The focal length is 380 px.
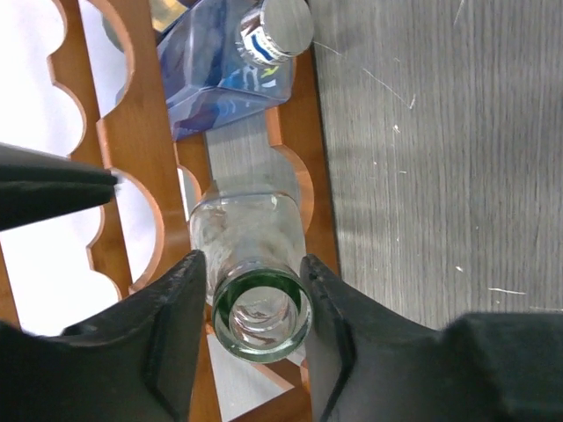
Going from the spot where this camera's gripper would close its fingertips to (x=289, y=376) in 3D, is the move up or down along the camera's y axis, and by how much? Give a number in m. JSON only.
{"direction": "down", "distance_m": 0.117}

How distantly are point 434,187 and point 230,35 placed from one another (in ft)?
0.470

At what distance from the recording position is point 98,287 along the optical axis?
20.33 inches

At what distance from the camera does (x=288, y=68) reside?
0.779ft

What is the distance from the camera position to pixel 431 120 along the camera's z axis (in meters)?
0.210

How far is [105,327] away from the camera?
0.239 ft

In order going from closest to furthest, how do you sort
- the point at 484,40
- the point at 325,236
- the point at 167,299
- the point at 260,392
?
1. the point at 167,299
2. the point at 484,40
3. the point at 325,236
4. the point at 260,392

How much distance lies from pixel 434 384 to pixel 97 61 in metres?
0.472

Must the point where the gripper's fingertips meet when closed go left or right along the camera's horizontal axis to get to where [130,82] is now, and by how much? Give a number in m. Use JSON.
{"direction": "left", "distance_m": 0.070}

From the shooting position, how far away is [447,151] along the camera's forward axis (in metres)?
0.206

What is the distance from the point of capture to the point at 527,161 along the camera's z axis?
6.92 inches

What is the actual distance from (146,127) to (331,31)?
0.455 ft

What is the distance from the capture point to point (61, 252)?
1.595 feet

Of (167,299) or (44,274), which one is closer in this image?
(167,299)

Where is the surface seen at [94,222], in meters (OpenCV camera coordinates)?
(-0.258, 0.016, 0.507)

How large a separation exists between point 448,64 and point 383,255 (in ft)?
0.395

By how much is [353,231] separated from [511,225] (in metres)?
0.106

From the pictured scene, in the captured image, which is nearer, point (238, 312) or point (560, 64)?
point (238, 312)

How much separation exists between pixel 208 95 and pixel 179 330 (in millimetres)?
174

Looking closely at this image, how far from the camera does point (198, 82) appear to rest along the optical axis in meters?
0.228

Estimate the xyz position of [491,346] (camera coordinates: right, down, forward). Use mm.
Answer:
(18, 12, 34)

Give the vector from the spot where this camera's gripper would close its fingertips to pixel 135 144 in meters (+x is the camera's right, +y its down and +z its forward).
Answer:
(-0.067, -0.055, 0.054)

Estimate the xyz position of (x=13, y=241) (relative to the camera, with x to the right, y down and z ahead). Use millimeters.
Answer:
(-336, 38, 452)

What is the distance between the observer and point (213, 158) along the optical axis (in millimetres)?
437

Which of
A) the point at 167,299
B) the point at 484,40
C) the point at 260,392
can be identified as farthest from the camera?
the point at 260,392

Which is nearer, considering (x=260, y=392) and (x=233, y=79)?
(x=233, y=79)

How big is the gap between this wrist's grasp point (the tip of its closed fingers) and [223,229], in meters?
0.023
